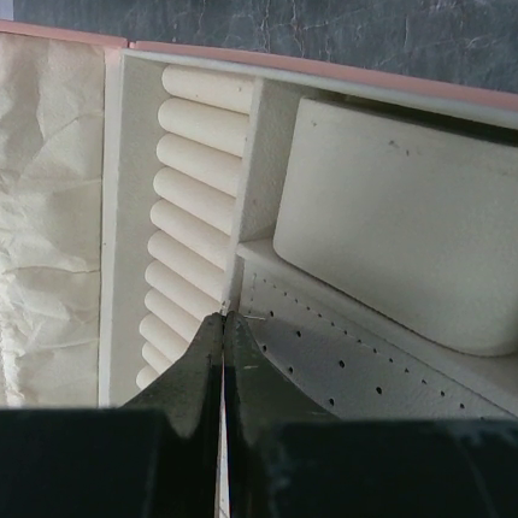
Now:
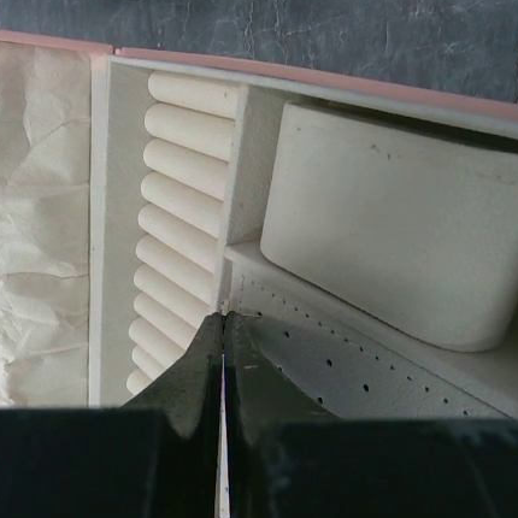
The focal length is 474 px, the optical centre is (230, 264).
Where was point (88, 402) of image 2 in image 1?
[98, 398]
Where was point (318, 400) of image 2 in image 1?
[327, 401]
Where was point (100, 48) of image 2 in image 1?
[114, 42]
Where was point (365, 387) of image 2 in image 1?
[378, 389]
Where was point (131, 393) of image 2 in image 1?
[138, 391]
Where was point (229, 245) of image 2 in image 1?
[241, 242]
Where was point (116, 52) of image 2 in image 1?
[130, 45]
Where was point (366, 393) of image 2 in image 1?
[379, 395]
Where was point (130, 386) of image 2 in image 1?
[140, 382]
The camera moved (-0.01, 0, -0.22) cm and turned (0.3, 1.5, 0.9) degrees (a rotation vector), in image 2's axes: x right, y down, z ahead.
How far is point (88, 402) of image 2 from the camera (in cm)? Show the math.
In image 1: (98, 398)
Lens distortion: small
Without the rotation = (98, 398) rotated by (-0.3, -1.5, -0.9) degrees = (86, 404)
Shift in x = 86 - 88 = -2 px, too small to triangulate
Estimated depth ≈ 24.9 cm
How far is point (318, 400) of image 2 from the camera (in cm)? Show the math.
In image 1: (327, 401)
Lens distortion: small
Without the rotation = (327, 401) rotated by (-0.3, -1.5, -0.9) degrees = (316, 402)
Shift in x = 316 - 318 = -2 px, too small to triangulate
Estimated depth ≈ 13.3 cm
